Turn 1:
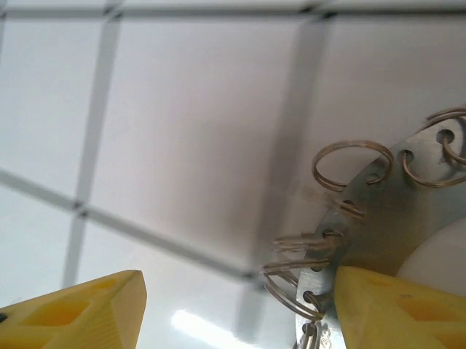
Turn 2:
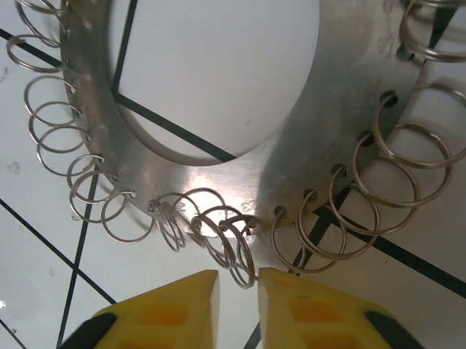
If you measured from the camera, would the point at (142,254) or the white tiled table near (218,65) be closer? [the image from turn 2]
the white tiled table near (218,65)
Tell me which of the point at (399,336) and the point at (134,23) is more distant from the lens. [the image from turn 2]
the point at (134,23)
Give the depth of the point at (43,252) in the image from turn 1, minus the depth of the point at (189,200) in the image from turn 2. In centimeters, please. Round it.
5 cm
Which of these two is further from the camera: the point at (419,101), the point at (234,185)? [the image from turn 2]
the point at (234,185)
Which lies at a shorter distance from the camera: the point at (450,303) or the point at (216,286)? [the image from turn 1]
the point at (450,303)
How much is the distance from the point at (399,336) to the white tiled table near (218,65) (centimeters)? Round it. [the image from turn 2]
9 cm
